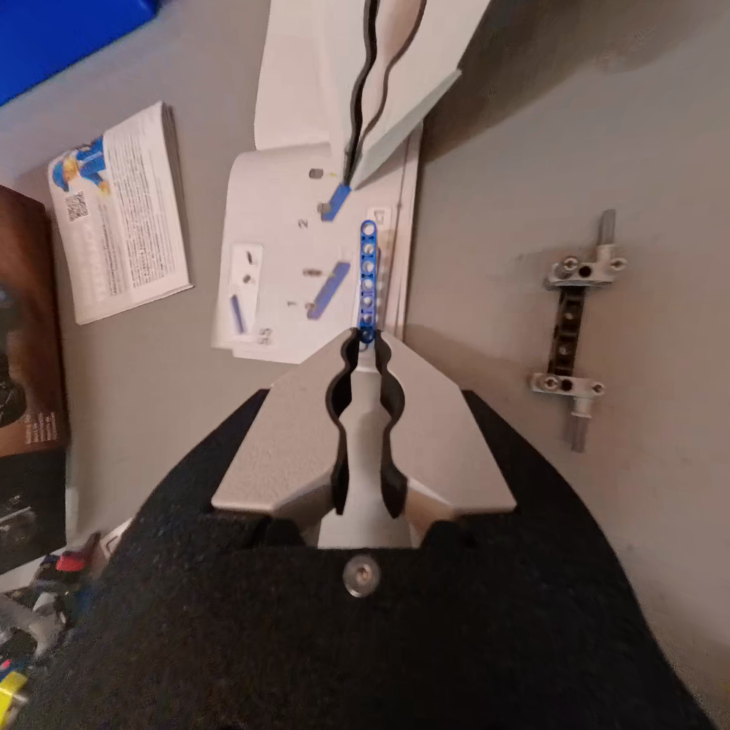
depth of the thin blue beam at [368, 276] ... 15.0 cm
camera distance the folded leaflet at [122, 221] minus the open instruction booklet at [276, 237] ... 2.8 cm
distance from camera to the dark set box at [23, 316] ... 21.1 cm
distance camera to the blue bin at [59, 39] ... 23.0 cm
which nearer the point at [100, 307] or the point at [554, 486] ... The point at [554, 486]
